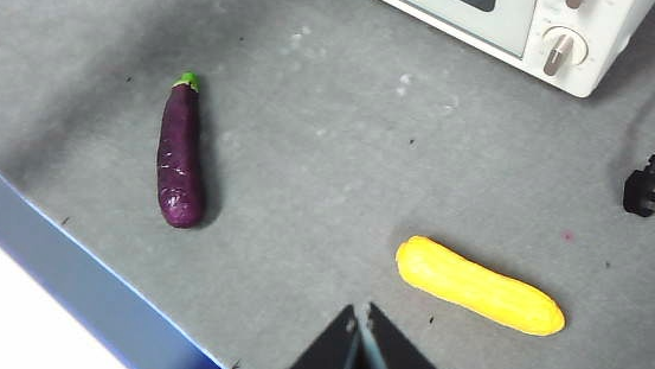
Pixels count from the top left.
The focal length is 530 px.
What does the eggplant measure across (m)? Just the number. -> 0.034
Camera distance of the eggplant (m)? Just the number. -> 0.461
